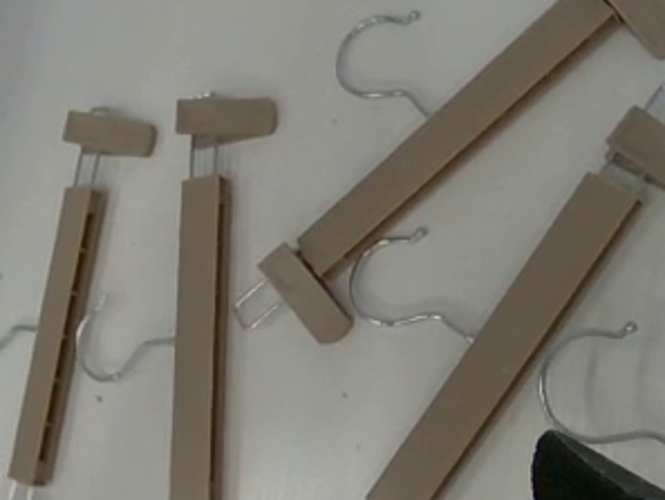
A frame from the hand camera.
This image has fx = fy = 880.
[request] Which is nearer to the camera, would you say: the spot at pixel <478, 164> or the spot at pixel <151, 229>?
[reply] The spot at pixel <478, 164> is closer to the camera.
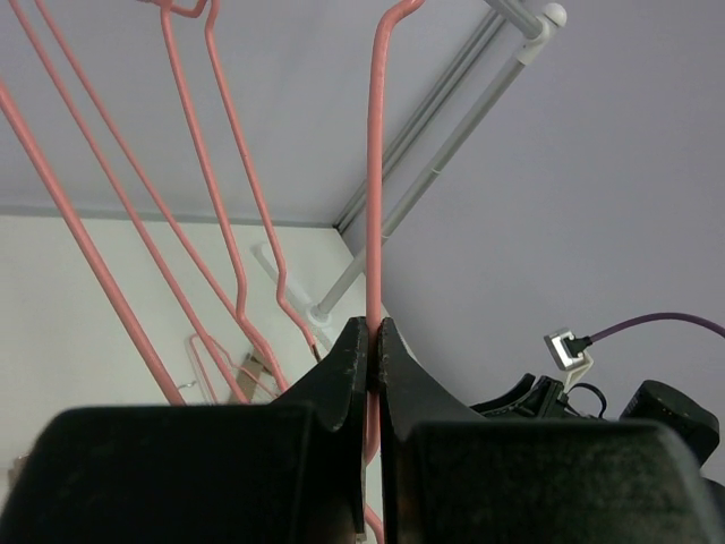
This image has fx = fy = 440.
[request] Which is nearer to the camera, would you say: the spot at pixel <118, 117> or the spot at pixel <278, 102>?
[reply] The spot at pixel <118, 117> is closer to the camera.
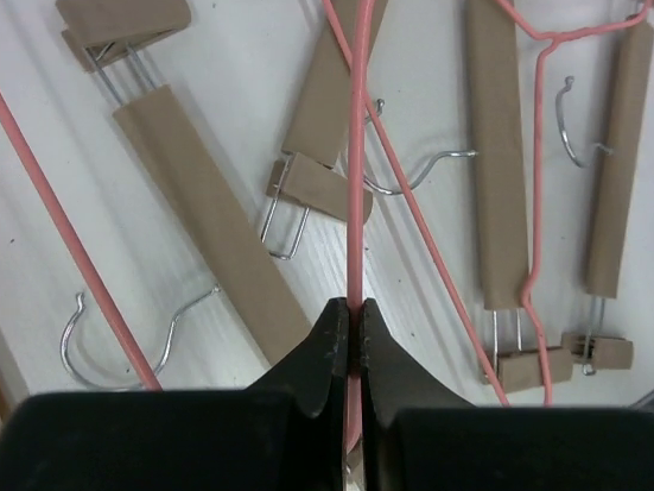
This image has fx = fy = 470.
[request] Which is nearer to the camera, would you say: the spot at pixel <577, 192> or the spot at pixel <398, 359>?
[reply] The spot at pixel <398, 359> is closer to the camera.
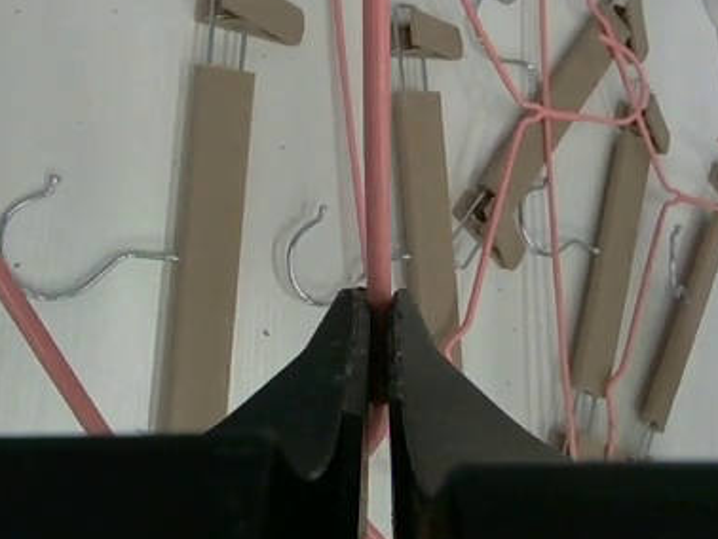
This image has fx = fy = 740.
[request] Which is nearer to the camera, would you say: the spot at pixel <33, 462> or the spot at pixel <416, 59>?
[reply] The spot at pixel <33, 462> is closer to the camera.
